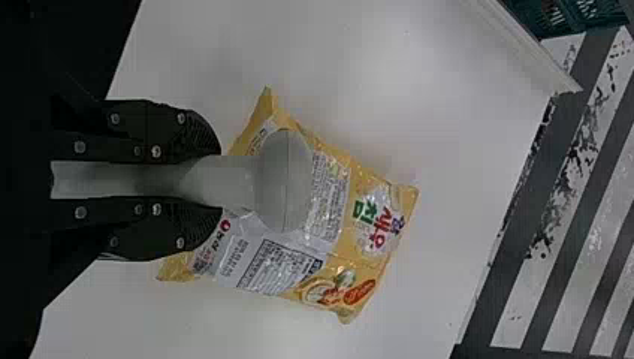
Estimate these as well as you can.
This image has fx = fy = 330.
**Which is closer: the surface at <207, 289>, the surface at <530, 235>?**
the surface at <207, 289>

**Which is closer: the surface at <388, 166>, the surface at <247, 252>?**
the surface at <247, 252>

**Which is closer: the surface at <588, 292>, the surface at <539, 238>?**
the surface at <539, 238>

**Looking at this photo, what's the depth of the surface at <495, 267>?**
1.94m

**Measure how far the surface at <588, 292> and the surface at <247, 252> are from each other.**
3.40m

